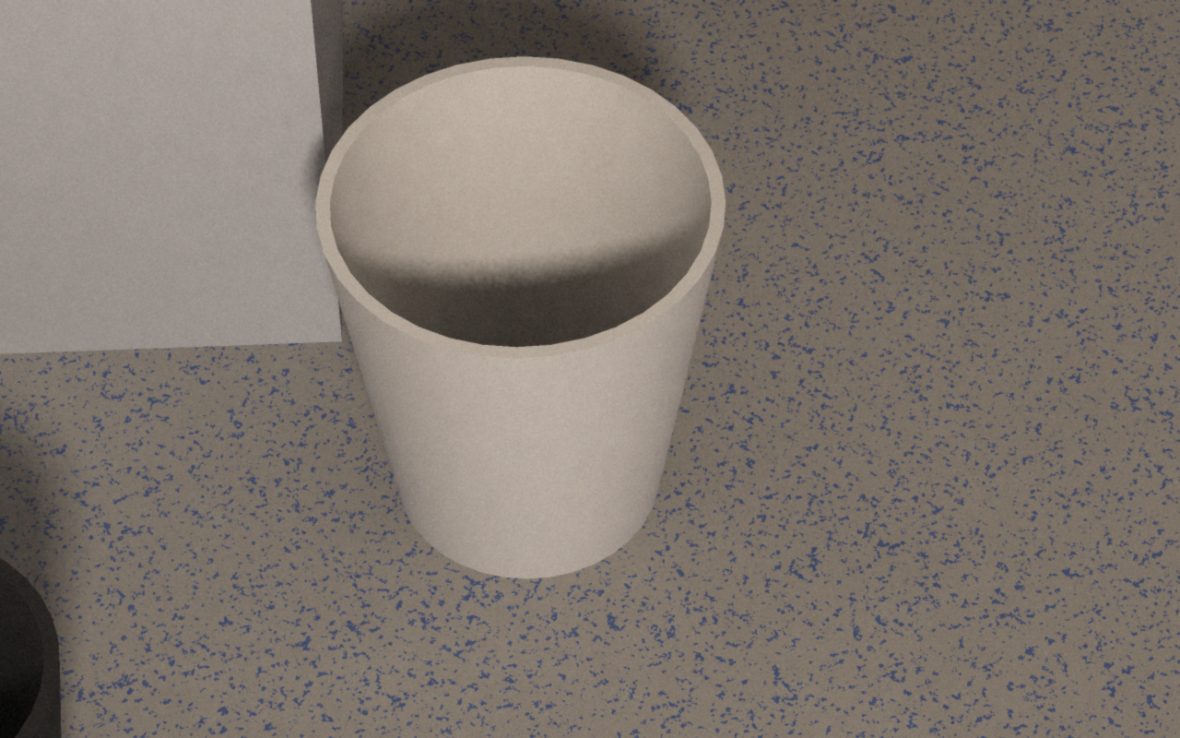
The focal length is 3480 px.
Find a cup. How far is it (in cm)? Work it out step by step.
Pixel: (523, 258)
Opposite edges: (475, 62), (625, 542)
Size in the image = sqrt((625 - 475)**2 + (542 - 62)**2) = 503 px
Actual size ~ 11.5 cm
Depth = focal length * actual size / size in the image = 3480 * 11.5 / 503 = 79.6 cm
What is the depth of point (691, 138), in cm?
74.5
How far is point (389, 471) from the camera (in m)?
0.81
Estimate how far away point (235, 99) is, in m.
0.77
